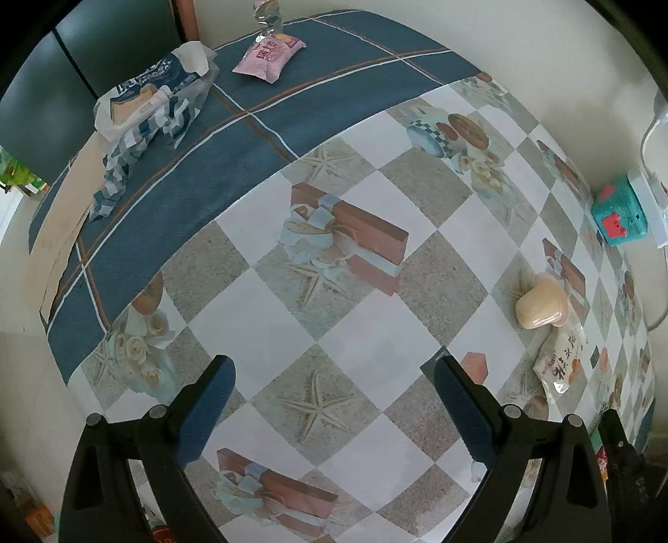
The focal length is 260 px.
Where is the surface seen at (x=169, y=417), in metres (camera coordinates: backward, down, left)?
(-0.062, 0.041, 0.052)

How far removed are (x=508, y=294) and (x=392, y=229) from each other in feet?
0.37

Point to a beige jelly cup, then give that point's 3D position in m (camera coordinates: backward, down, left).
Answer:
(540, 302), at (-0.149, 0.012, -0.159)

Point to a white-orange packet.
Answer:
[560,363]

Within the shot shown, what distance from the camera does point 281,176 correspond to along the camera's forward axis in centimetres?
17.8

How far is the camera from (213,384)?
0.09 meters

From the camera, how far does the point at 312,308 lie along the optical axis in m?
0.16

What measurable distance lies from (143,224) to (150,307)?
0.231ft

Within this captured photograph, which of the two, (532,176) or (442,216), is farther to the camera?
(532,176)

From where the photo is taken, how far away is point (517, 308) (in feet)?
0.54

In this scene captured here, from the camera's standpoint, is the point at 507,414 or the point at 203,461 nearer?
the point at 507,414

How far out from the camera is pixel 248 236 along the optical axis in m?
0.17

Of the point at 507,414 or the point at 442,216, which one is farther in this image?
the point at 442,216

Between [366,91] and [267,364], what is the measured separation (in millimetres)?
265

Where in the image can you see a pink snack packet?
(267, 54)

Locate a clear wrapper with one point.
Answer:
(269, 16)

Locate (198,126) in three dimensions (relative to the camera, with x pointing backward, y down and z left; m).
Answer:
(-0.183, -0.153, 0.128)

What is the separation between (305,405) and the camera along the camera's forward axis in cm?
15.2

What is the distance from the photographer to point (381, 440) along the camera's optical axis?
0.493ft

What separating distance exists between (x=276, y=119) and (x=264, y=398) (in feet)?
0.74

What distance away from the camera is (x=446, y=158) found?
0.638ft

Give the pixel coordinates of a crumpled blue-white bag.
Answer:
(146, 109)
